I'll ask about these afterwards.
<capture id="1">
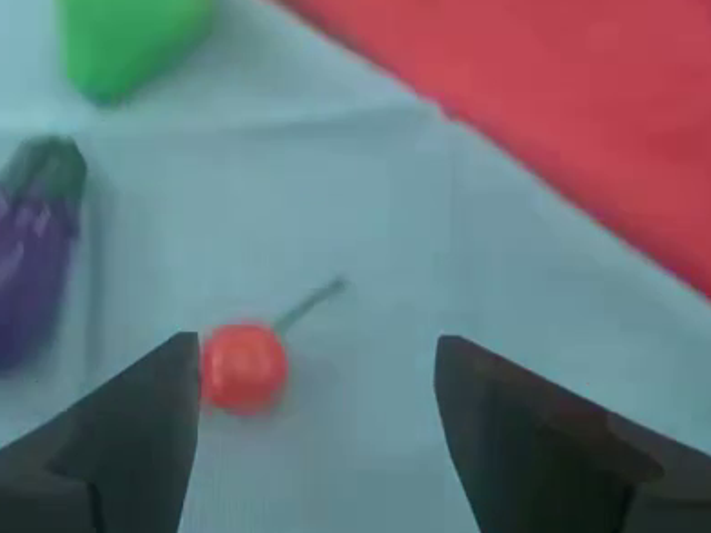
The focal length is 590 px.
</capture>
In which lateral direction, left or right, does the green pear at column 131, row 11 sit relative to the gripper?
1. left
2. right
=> 1
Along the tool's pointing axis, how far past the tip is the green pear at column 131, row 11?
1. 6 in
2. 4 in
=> 2
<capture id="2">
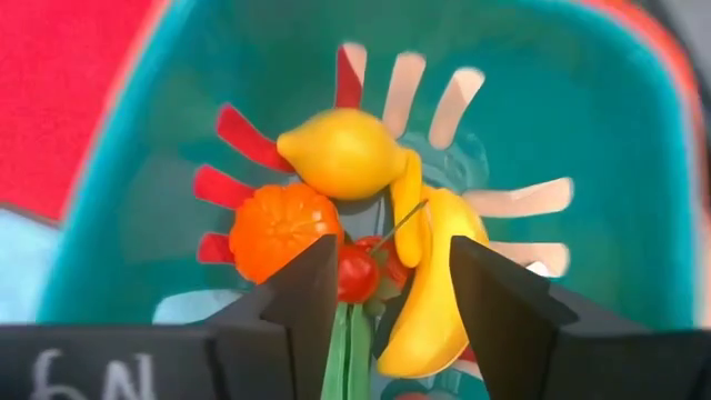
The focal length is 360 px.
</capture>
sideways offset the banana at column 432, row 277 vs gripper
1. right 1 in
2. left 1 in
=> 1
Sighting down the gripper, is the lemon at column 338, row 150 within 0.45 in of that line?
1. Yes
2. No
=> 2
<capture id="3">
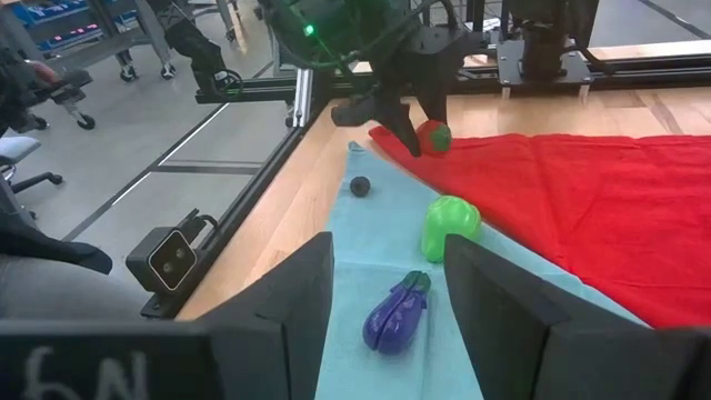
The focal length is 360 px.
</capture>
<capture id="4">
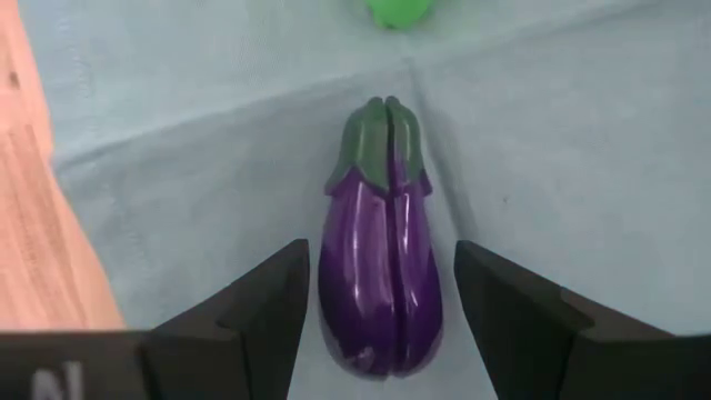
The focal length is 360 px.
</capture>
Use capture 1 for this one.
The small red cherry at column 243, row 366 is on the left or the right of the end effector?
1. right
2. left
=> 2
